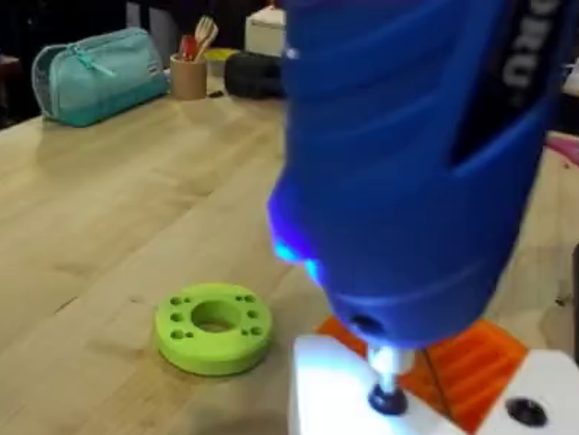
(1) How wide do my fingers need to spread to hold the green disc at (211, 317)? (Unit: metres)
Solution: Just about 0.082 metres.
